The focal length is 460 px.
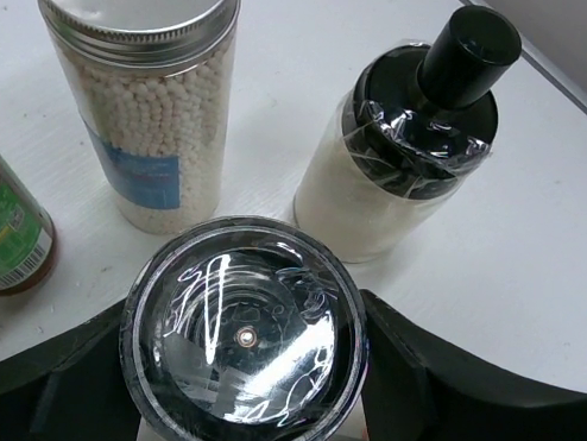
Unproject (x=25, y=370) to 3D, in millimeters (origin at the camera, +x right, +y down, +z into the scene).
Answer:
(-47, 26, 77)

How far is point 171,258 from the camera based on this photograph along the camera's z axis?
11.6 cm

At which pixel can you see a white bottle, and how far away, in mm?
(402, 153), 169 mm

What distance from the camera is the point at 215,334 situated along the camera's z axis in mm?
110

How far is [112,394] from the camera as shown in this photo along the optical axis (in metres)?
0.10

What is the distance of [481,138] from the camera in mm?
175

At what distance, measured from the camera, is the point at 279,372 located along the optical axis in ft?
0.36

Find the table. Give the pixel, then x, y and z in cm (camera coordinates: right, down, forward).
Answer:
[562, 254], at (16.9, 2.2, 29.8)

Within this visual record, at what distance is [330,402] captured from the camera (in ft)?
0.35

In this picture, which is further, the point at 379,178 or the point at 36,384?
the point at 379,178

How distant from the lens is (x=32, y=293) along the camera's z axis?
227 mm

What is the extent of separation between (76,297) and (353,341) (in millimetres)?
172

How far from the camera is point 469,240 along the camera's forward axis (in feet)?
0.95

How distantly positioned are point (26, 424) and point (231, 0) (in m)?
0.12

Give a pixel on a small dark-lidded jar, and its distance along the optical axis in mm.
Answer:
(241, 344), 110 mm

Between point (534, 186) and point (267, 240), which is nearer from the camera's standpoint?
point (267, 240)

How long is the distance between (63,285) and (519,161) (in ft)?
0.96

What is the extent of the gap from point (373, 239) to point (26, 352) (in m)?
0.17

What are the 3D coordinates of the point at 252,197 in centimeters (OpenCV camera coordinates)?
(-2.4, -1.3, 27.1)
